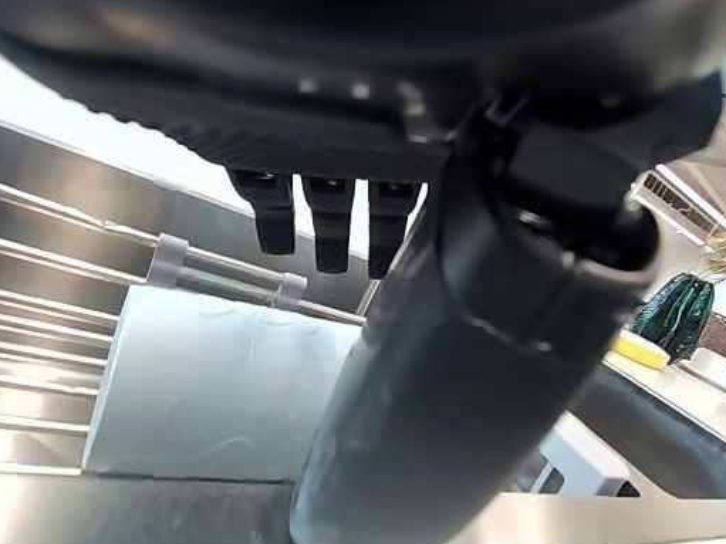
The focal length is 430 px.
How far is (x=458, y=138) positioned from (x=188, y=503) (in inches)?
4.27

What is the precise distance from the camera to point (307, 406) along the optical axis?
0.144 m

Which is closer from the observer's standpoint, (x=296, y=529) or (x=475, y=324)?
(x=475, y=324)

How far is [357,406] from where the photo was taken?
73mm

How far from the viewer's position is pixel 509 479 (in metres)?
0.070

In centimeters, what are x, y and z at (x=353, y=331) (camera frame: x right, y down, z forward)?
(-0.4, 2.3, 16.9)

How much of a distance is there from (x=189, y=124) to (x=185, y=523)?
93 mm

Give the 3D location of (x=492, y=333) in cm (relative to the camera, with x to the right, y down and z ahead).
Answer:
(1.7, 0.8, 5.6)

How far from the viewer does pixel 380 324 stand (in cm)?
7.0

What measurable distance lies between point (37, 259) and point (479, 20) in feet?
0.962

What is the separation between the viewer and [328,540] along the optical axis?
8.5 centimetres

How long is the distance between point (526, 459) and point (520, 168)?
0.152 ft

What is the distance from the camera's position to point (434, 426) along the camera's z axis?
65 millimetres

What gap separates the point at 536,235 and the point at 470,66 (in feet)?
0.072

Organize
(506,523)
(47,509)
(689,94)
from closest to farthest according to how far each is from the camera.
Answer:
(689,94), (47,509), (506,523)

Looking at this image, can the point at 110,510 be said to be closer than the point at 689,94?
No

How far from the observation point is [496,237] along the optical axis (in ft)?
0.172

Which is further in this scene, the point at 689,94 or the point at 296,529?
the point at 296,529

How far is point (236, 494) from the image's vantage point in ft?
0.386

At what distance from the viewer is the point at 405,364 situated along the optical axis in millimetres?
64

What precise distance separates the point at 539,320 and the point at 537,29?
0.110ft

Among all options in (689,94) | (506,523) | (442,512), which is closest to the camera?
(689,94)

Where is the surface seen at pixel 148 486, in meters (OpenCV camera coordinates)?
(-0.053, 0.054, 0.113)
